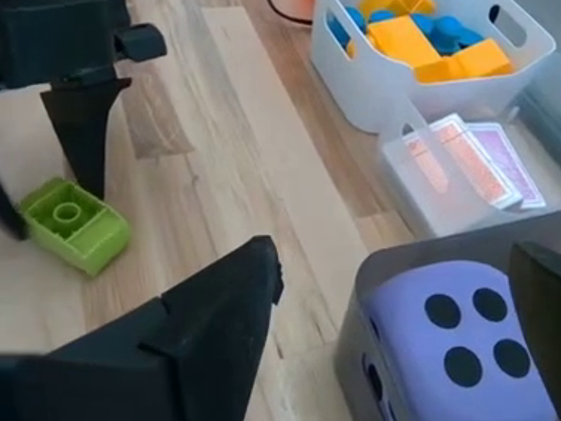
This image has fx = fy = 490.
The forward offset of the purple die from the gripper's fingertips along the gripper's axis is 9.1 cm.
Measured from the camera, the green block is 27.1 cm away.
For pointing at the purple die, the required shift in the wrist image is down.
